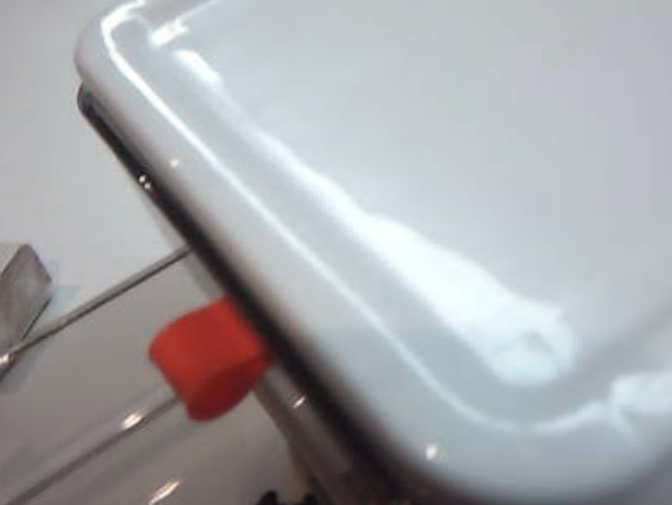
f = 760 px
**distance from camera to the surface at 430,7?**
129 mm

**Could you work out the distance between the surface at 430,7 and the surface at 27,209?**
302 mm

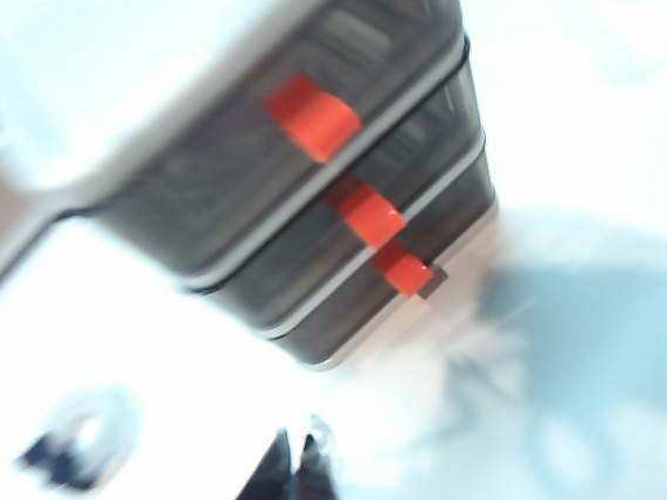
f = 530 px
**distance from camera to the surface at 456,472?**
217 mm

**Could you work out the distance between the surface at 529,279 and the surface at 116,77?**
186 mm

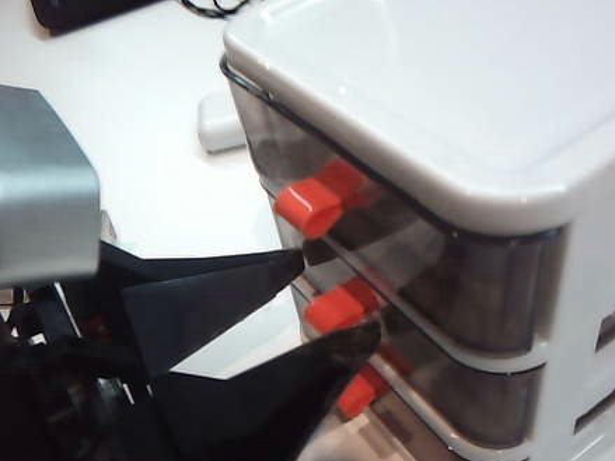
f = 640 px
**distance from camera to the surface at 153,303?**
225 mm

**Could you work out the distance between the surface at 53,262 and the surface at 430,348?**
114 mm

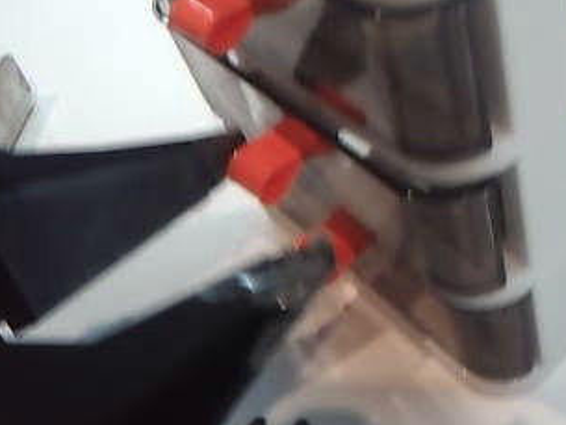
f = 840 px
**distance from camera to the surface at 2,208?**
221 mm

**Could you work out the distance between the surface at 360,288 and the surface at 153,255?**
85 mm

